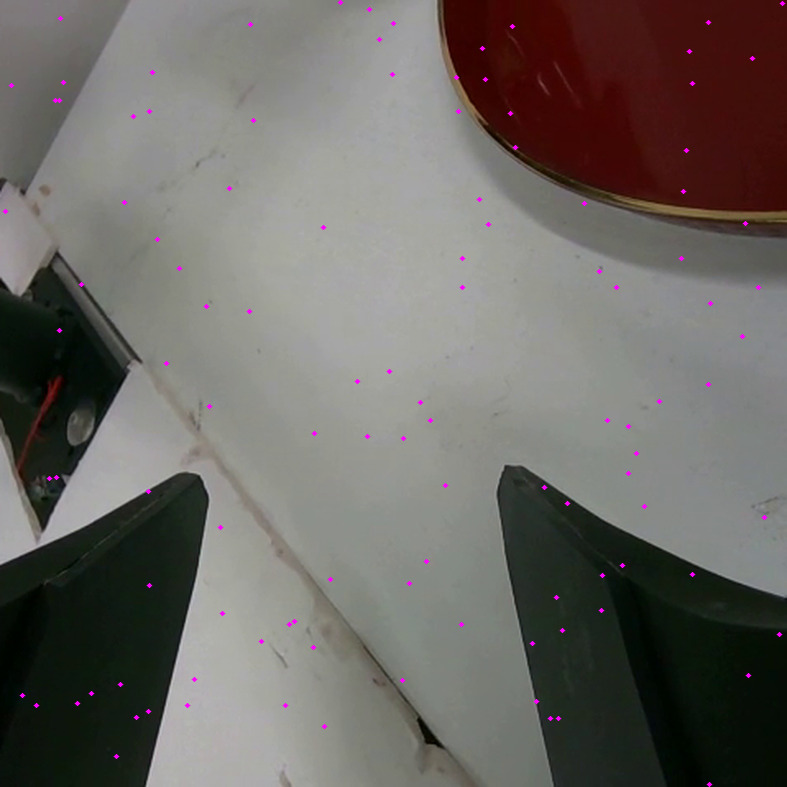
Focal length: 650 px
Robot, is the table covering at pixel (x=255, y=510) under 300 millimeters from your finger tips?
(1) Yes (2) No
1
